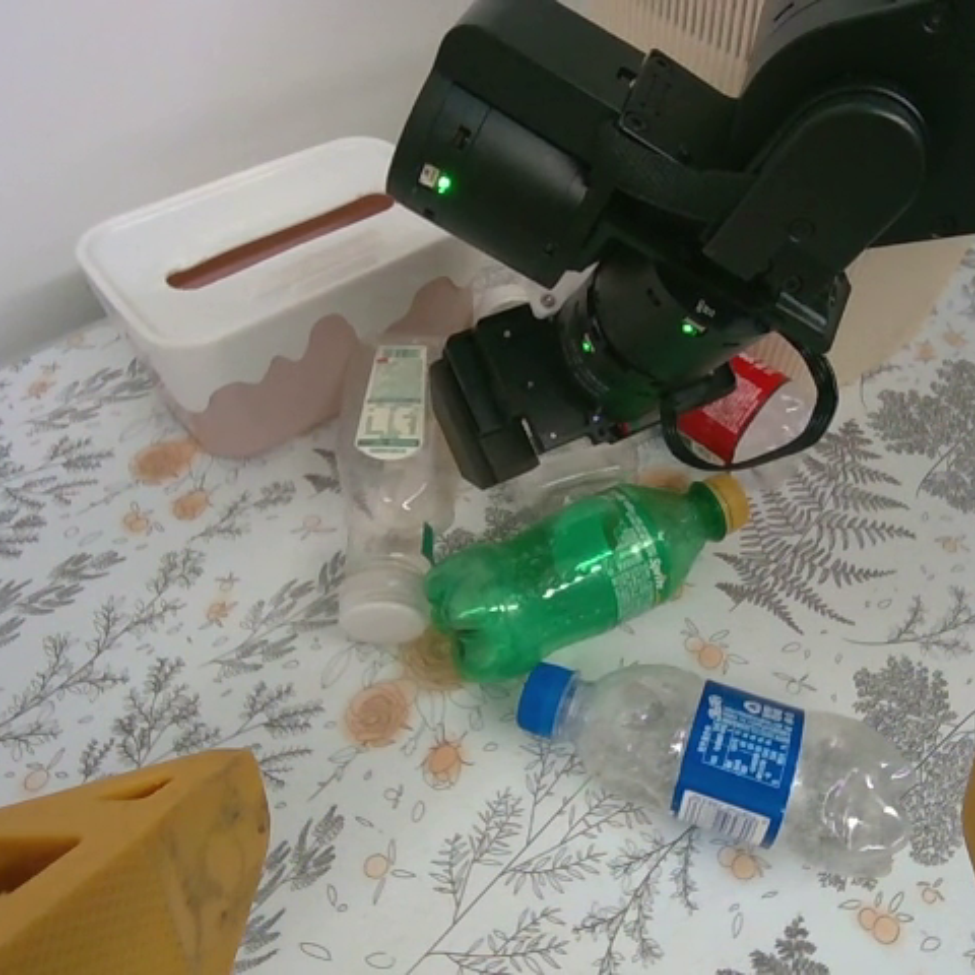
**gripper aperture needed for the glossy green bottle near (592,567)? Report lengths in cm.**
5.6 cm

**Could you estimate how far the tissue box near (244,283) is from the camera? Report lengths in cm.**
40.5 cm

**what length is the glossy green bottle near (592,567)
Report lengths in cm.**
15.8 cm

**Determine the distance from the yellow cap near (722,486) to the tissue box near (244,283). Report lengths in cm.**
26.3 cm

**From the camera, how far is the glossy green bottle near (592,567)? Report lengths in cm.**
35.1 cm

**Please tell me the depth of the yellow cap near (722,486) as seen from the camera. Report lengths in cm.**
39.8 cm

